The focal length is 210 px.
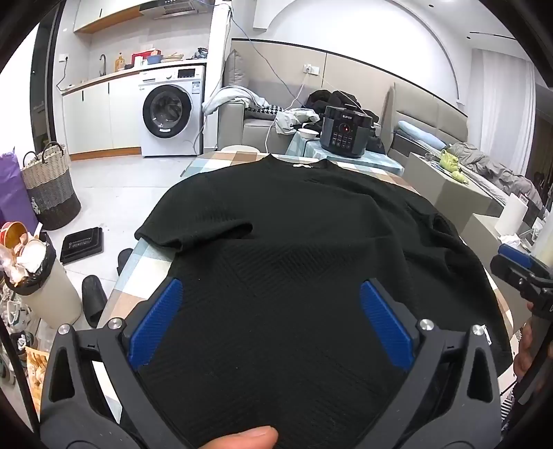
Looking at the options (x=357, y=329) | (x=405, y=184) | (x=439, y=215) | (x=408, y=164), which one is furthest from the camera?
(x=408, y=164)

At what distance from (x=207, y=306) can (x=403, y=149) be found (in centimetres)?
305.2

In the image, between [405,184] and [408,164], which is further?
[408,164]

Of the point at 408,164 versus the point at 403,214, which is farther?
the point at 408,164

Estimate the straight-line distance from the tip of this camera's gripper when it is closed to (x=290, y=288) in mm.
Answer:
158

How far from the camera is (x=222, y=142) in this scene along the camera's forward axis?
1.78 m

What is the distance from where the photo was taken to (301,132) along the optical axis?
1.45 meters

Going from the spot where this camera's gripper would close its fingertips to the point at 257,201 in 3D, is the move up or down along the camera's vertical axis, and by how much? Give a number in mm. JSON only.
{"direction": "up", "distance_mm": 72}

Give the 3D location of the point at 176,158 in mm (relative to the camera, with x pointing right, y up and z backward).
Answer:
(-993, 654, -2079)

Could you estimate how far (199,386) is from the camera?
0.513 feet

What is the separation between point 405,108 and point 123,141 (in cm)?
387.9

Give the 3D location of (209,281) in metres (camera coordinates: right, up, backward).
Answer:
(-0.077, -0.080, -0.264)

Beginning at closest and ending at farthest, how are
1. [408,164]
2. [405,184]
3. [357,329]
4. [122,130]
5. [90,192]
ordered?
1. [357,329]
2. [405,184]
3. [408,164]
4. [90,192]
5. [122,130]

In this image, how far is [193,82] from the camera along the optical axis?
64.34 inches

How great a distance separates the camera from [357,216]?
43.9 cm

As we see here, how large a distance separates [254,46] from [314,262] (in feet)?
9.35

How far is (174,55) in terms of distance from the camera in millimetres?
1575

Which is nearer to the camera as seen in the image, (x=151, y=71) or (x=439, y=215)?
(x=439, y=215)

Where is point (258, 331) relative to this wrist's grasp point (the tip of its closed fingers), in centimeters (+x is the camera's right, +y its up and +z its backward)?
(-1.2, -9.3, -9.2)

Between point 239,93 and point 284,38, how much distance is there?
139.8cm

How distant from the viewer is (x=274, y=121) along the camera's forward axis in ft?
5.56

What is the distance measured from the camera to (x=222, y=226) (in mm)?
313

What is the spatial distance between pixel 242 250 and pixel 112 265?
98.4 cm

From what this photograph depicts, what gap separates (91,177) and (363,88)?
3.62 m

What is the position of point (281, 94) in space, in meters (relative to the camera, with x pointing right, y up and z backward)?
(0.142, 1.558, -2.363)

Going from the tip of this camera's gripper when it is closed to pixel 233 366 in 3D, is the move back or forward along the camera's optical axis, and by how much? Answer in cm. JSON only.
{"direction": "forward", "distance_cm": 5.2}

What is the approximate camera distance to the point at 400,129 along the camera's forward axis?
8.422 feet
